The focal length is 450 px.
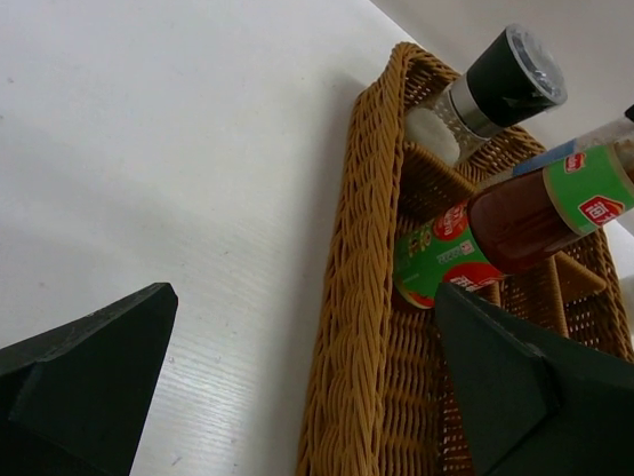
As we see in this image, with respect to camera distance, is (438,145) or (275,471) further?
(438,145)

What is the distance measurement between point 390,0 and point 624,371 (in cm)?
54.7

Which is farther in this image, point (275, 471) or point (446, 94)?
point (446, 94)

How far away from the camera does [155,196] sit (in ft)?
0.816

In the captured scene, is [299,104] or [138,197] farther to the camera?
[299,104]

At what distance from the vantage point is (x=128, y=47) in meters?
0.278

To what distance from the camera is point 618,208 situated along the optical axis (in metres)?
0.210

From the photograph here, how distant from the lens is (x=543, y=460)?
0.256ft

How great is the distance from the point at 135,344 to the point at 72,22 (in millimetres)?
233

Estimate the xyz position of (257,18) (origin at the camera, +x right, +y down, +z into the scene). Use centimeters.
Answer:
(-4.9, -17.9, 36.4)

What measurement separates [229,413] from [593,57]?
561mm

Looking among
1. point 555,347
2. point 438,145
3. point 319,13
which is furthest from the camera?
point 319,13

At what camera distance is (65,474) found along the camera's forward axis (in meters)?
0.087

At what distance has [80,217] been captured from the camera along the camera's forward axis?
0.220 meters

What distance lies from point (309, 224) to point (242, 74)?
123 mm

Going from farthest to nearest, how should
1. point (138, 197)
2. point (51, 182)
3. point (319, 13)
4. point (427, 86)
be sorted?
point (319, 13) > point (427, 86) > point (138, 197) > point (51, 182)

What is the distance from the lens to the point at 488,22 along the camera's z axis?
0.516m

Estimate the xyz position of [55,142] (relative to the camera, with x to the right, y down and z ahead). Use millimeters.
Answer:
(-135, -49, 228)

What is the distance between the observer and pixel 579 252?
0.449m

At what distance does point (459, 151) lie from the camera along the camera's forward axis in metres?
0.334

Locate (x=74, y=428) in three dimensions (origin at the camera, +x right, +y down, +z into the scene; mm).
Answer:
(-50, 39, 90)

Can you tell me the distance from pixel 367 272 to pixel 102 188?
0.147 m

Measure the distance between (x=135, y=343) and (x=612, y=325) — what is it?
1.375ft
